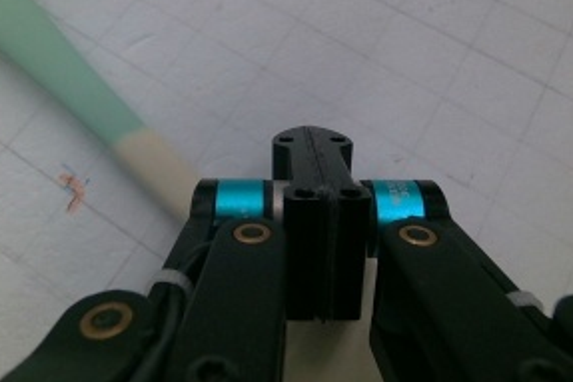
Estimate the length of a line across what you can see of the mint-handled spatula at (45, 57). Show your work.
True size ~ 1.4 cm
Edges: (30, 73), (65, 38)
Size in pixels = sqrt((65 - 30)**2 + (73 - 38)**2) = 49 px
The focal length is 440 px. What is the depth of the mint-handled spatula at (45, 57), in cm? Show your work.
Distance = focal length * true size / size in pixels = 440 * 1.4 / 49 = 12.6 cm
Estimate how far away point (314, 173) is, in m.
0.08
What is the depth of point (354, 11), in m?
0.13
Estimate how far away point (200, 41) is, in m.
0.13
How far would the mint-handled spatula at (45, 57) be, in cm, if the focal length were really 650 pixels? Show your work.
Distance = focal length * true size / size in pixels = 650 * 1.4 / 49 = 18.6 cm
